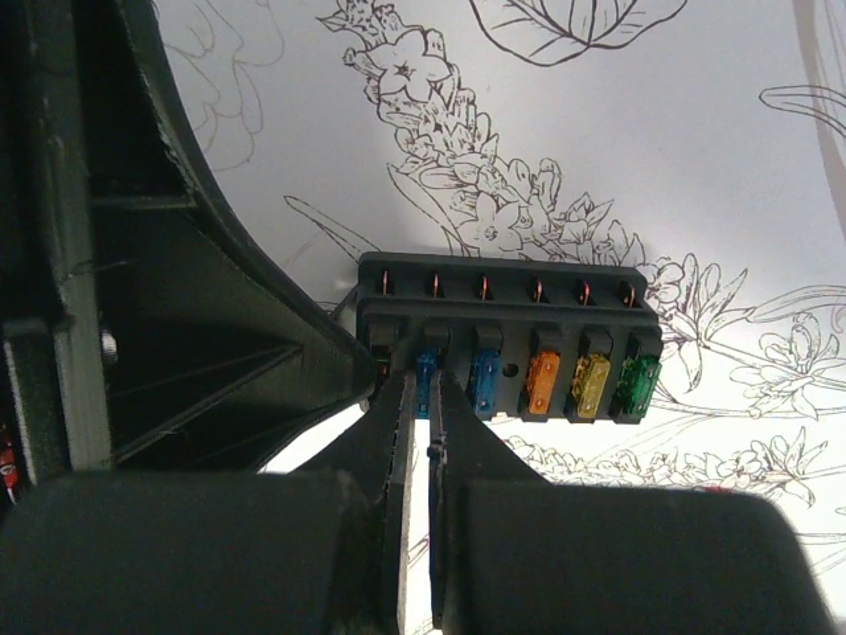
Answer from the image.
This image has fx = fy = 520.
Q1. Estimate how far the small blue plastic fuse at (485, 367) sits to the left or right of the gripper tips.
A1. Roughly 2.2 cm right for the small blue plastic fuse at (485, 367).

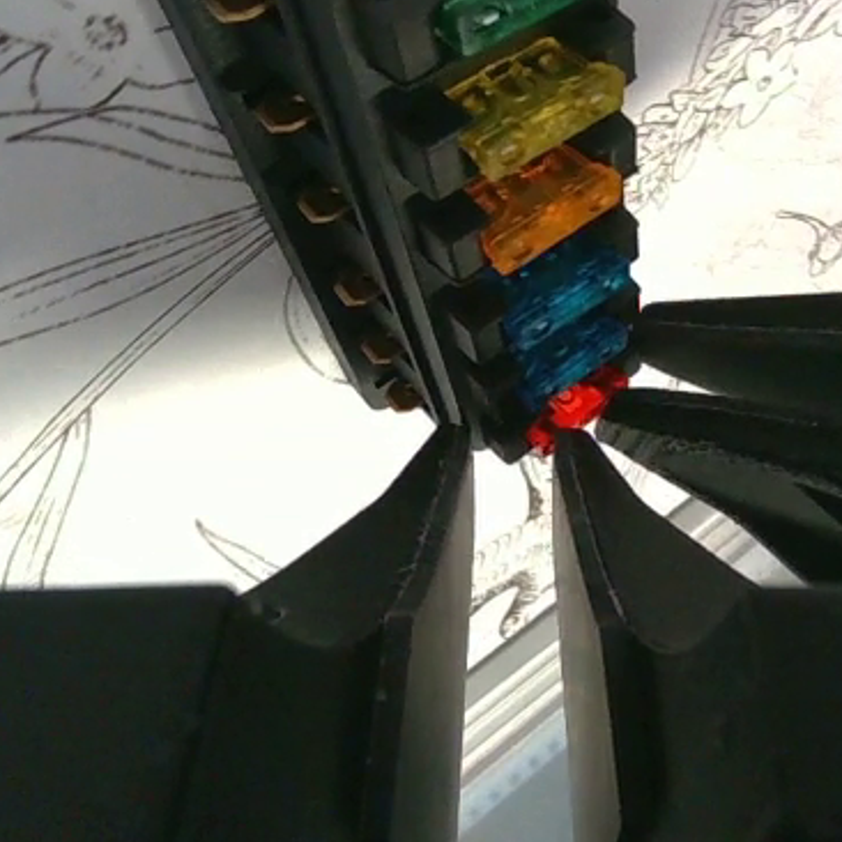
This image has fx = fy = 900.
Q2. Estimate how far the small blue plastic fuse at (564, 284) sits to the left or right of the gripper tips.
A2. Roughly 1.2 cm right for the small blue plastic fuse at (564, 284).

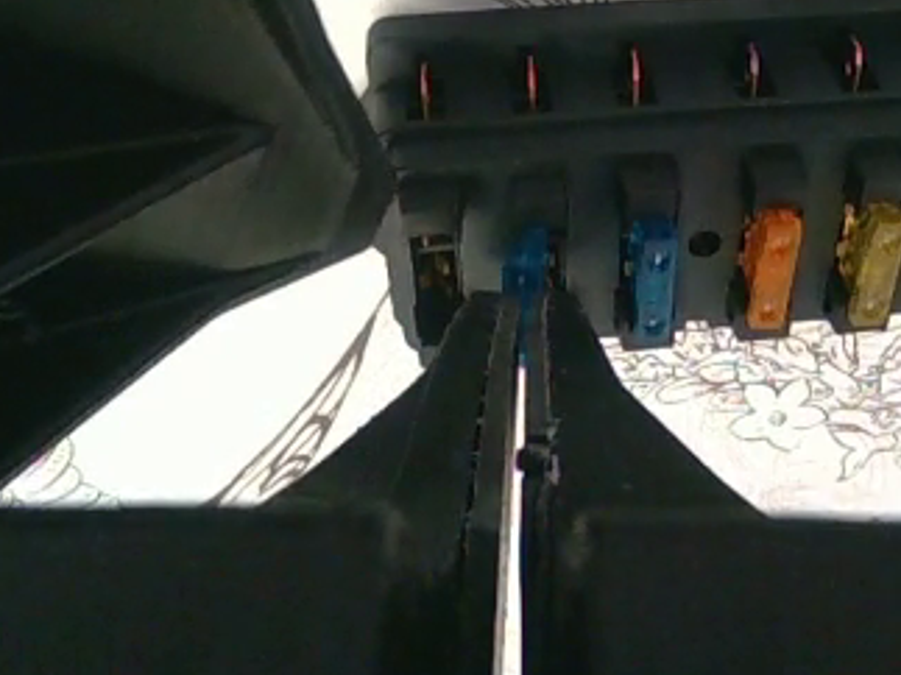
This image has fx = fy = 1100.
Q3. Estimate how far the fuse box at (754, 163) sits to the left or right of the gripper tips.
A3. Roughly 3.6 cm right for the fuse box at (754, 163).

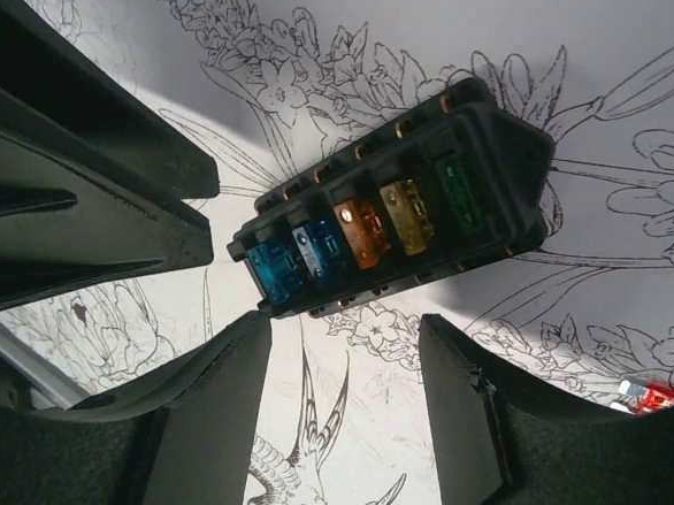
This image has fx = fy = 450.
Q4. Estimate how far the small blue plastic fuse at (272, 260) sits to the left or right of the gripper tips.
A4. Roughly 1.9 cm left for the small blue plastic fuse at (272, 260).

